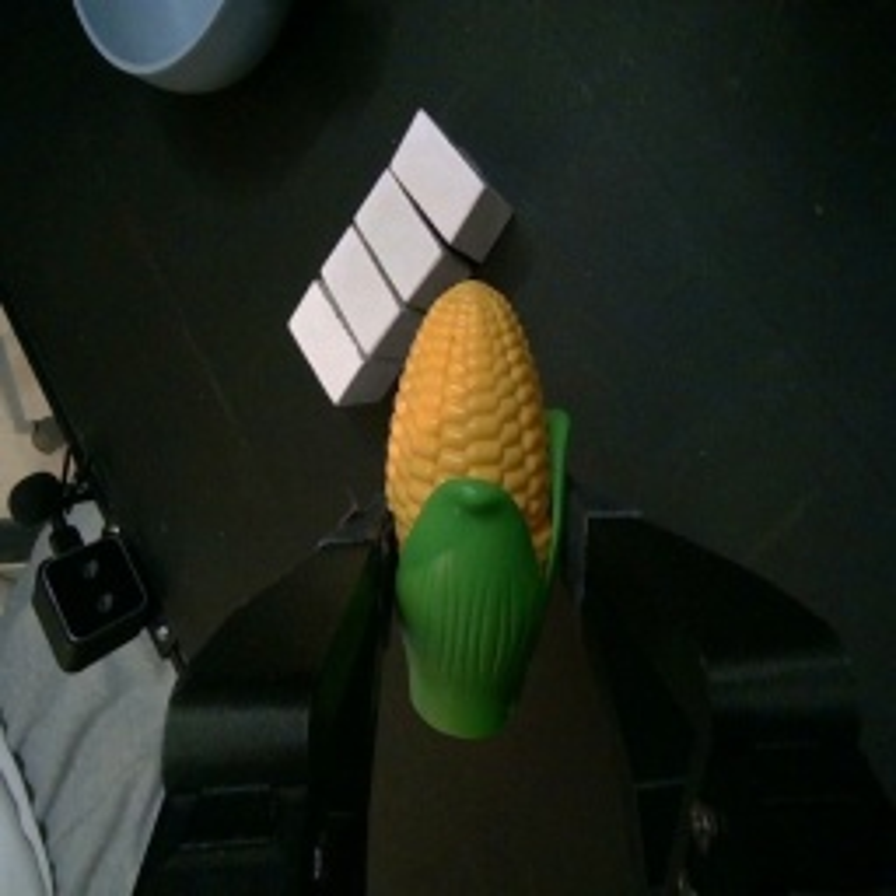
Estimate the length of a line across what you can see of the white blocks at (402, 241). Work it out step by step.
Actual span: about 2.1 cm
Edges: (378, 261), (424, 224)
Span in pixels = sqrt((424 - 378)^2 + (261 - 224)^2) = 59 px
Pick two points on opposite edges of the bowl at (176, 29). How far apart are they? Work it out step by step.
Actual span: about 7.8 cm
Edges: (96, 47), (267, 47)
Span in pixels = 267 - 96 = 171 px
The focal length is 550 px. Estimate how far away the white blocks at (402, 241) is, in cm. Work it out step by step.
Distance from the camera = focal length * actual span / span in pixels = 550 * 2.1 / 59 = 19.6 cm
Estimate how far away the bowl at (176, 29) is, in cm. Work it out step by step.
Distance from the camera = focal length * actual span / span in pixels = 550 * 7.8 / 171 = 25.1 cm
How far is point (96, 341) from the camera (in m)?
0.332
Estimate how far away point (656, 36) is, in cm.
19.5
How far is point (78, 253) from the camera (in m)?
0.336
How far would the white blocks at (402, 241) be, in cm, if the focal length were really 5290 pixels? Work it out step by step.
Distance from the camera = focal length * actual span / span in pixels = 5290 * 2.1 / 59 = 188.3 cm
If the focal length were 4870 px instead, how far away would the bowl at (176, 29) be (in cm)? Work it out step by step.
Distance from the camera = focal length * actual span / span in pixels = 4870 * 7.8 / 171 = 222.1 cm
